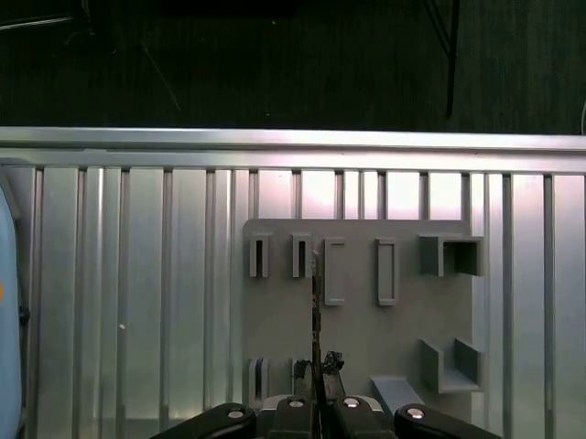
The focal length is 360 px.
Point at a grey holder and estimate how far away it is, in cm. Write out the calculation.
Pixel: (462, 379)
Opposite edges: (421, 367), (481, 364)
Size in pixels = √((481 - 421)² + (367 - 364)²) = 60 px
Physical size ≈ 4.9 cm
Depth = focal length · physical size / size in pixels = 360 · 4.9 / 60 = 29.4 cm
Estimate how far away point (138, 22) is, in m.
1.140
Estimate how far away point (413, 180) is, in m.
0.337
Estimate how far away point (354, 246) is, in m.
0.327
